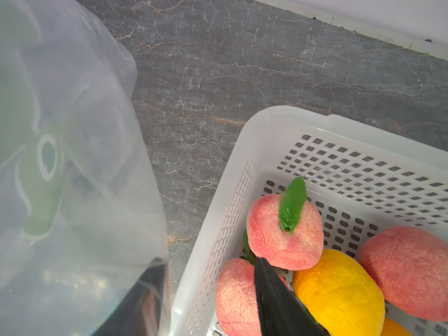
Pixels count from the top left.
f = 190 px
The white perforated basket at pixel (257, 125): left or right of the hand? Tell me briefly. Right.
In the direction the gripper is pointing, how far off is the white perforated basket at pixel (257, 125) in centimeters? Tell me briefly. The white perforated basket at pixel (257, 125): 9.3 centimeters.
